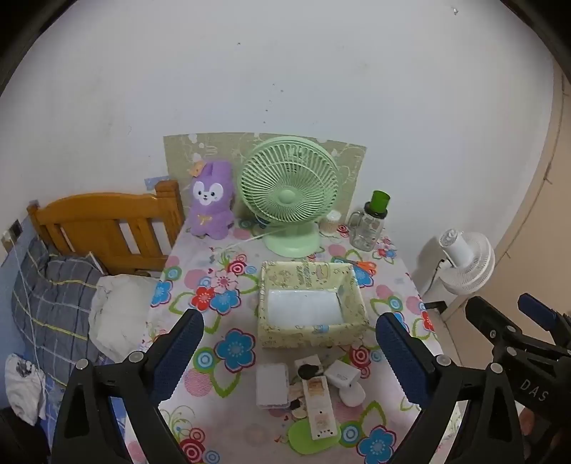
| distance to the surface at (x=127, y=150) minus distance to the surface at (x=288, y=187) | 3.2 inches |
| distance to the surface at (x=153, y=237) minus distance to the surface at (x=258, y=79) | 10.9 inches |
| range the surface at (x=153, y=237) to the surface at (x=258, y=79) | 25.1 inches |
